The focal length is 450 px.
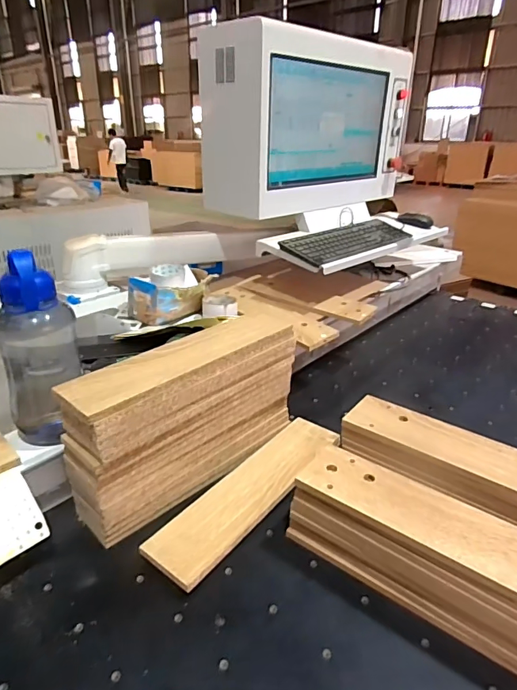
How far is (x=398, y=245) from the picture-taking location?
118.1 centimetres

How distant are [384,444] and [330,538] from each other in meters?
0.16

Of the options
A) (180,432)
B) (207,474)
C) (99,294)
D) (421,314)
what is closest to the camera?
(180,432)

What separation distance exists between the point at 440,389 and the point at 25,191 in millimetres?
2304

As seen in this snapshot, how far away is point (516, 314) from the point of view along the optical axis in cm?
138.4

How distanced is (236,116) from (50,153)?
70.79 inches

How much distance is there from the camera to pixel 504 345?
118.6 cm

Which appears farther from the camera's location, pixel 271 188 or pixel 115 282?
pixel 115 282

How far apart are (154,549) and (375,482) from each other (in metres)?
0.29

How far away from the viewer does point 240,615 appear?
0.52m

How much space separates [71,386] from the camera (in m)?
0.56

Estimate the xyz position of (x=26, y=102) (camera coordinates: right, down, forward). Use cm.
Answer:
(-115.4, -120.5, 221.8)

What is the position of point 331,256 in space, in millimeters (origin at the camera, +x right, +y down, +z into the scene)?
(167, -202, 1013)

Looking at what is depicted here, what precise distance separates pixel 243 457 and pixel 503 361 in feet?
2.42

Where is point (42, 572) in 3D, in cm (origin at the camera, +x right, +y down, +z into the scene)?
(-27.5, 29.0, 56.8)

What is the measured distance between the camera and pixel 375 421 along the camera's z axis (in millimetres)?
681

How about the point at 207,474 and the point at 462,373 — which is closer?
the point at 207,474

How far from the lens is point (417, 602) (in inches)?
20.39

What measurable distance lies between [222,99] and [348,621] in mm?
1019

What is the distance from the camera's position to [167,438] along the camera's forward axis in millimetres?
610

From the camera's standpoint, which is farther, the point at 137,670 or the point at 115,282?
the point at 115,282

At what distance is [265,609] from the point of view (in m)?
0.53

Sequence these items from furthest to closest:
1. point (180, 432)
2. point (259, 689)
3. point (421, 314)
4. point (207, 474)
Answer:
point (421, 314)
point (207, 474)
point (180, 432)
point (259, 689)
